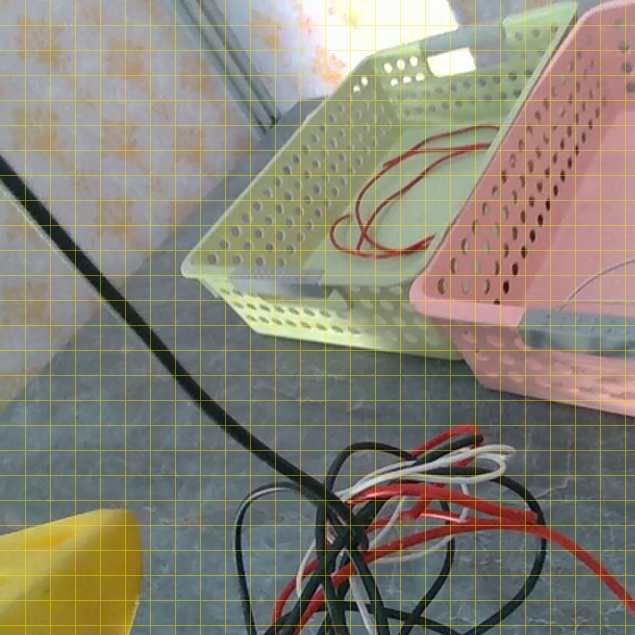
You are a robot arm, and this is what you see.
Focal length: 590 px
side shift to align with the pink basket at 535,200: Right: 4 inches
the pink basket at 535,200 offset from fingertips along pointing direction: 12 inches
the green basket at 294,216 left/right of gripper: Left
